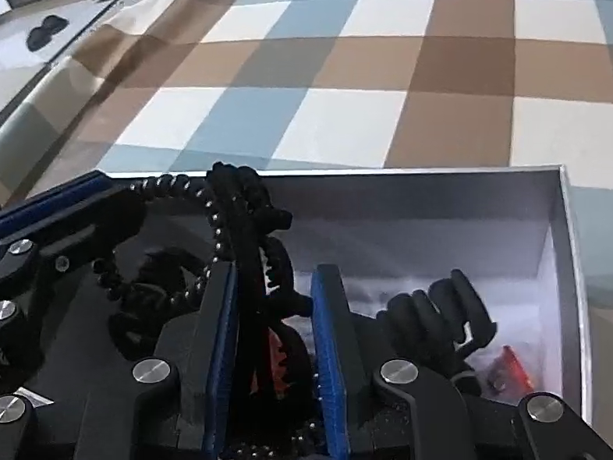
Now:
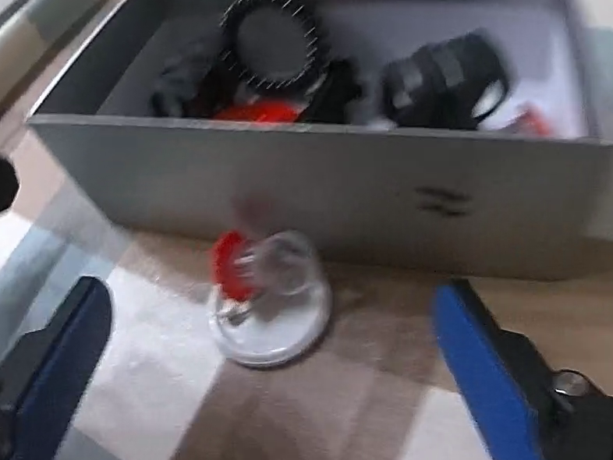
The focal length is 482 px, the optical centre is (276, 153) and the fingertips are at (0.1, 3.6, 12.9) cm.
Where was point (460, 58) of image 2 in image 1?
[441, 309]
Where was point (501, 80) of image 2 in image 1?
[486, 330]
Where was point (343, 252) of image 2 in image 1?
out of view
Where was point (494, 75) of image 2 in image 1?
[477, 330]
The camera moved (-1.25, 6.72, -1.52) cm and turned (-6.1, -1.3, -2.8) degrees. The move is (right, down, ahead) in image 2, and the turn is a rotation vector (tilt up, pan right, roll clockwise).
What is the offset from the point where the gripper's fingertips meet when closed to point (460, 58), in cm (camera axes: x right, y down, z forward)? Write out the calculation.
Match in image 1: (441, 309)
Lens distortion: too large to triangulate
Depth by eye ≈ 14.4 cm
Right of the camera ≈ 5.9 cm
Down from the camera ≈ -3.1 cm
From the fingertips = (right, down, depth) - fingertips = (5.9, -3.1, 14.4) - (0.1, 3.6, 12.9) = (5.8, -6.7, 1.5) cm
Would the fingertips close on that exact spot? no
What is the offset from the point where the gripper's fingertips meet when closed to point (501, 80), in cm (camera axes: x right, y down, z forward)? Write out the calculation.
Match in image 1: (486, 330)
Lens distortion: too large to triangulate
Depth by eye ≈ 14.4 cm
Right of the camera ≈ 7.4 cm
Down from the camera ≈ -2.4 cm
From the fingertips = (right, down, depth) - fingertips = (7.4, -2.4, 14.4) - (0.1, 3.6, 12.9) = (7.3, -6.0, 1.5) cm
Would the fingertips close on that exact spot? no
